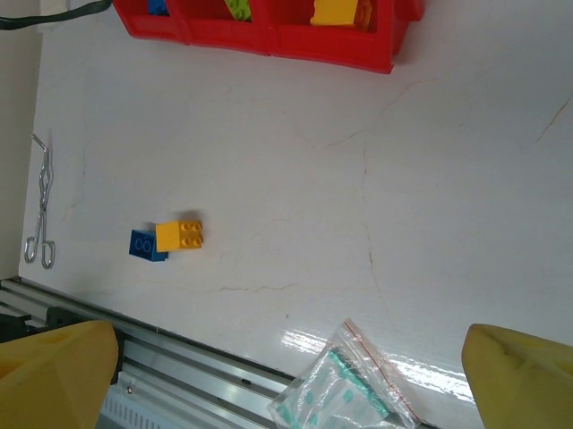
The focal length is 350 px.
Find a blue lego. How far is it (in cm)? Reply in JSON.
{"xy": [144, 243], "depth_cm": 42.4}
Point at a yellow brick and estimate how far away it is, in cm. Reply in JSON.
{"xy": [177, 234], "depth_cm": 38.0}
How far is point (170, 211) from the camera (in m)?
0.435
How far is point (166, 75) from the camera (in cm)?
45.7
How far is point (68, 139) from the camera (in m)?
0.586
